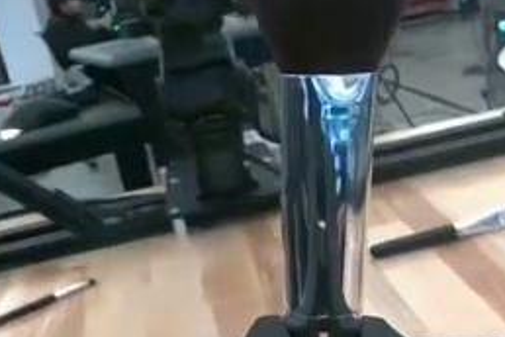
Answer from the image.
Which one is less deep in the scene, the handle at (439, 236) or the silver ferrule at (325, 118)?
The silver ferrule is nearer.
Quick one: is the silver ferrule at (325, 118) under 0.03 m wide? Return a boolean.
true
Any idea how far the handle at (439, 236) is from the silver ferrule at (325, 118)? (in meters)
It comes to 0.416 m.
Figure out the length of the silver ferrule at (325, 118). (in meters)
I'd guess 0.037 m.
